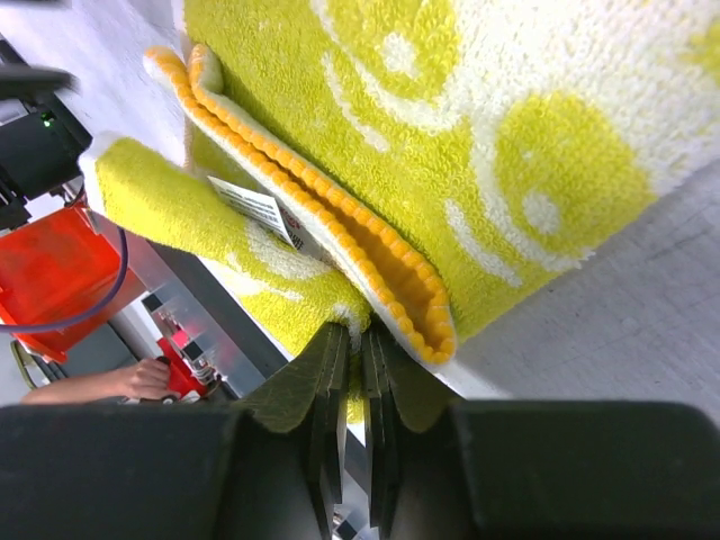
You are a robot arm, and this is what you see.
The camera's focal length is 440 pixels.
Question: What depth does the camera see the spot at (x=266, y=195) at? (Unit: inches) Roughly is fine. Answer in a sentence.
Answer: The spot at (x=266, y=195) sits 5 in from the camera.

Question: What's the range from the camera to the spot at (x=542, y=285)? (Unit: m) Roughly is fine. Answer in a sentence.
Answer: The camera sees the spot at (x=542, y=285) at a depth of 0.09 m.

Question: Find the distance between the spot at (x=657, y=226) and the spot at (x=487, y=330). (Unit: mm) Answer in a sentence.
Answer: The straight-line distance between the spot at (x=657, y=226) and the spot at (x=487, y=330) is 56 mm.

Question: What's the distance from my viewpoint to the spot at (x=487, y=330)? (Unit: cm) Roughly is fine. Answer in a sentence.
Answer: The spot at (x=487, y=330) appears at a camera distance of 12 cm.

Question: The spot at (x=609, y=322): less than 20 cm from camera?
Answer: Yes

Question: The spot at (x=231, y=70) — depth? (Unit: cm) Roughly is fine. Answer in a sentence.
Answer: In camera coordinates, the spot at (x=231, y=70) has a depth of 12 cm.

